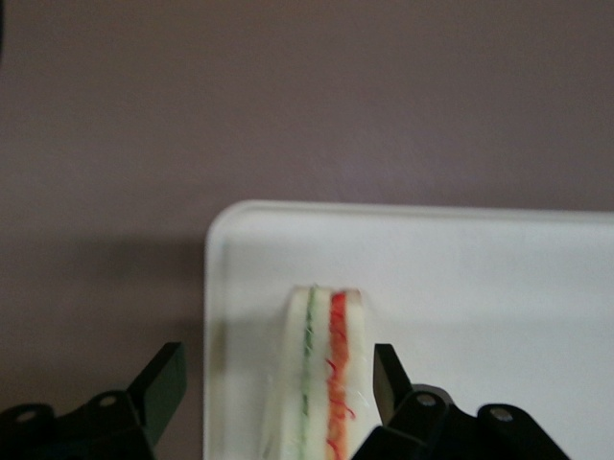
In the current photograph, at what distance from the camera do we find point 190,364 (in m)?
0.273

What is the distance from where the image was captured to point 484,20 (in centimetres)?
27.1

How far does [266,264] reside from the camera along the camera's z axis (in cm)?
27.0

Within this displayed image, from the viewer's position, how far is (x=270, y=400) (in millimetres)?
275

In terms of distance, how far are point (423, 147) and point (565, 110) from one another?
11.2 centimetres

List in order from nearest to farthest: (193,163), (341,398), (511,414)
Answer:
(511,414) → (341,398) → (193,163)

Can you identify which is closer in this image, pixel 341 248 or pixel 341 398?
pixel 341 398

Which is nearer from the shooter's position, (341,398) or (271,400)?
(341,398)

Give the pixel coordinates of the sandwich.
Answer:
[320, 379]

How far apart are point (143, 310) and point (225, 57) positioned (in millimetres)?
190

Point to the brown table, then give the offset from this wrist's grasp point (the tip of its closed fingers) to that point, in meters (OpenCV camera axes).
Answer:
(289, 96), offset (-0.002, -0.152, 0.103)

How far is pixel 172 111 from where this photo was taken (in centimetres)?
26.2

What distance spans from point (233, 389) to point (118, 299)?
0.106 meters

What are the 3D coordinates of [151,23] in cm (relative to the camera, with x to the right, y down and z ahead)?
(-11.1, -14.8, 25.9)

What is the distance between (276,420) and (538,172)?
0.255m

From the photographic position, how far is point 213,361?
26.9cm

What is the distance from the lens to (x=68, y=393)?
10.63 inches

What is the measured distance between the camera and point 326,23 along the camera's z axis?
0.265 m

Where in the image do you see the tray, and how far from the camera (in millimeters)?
(480, 278), 280 millimeters

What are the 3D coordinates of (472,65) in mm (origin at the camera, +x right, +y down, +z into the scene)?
(120, -125, 272)
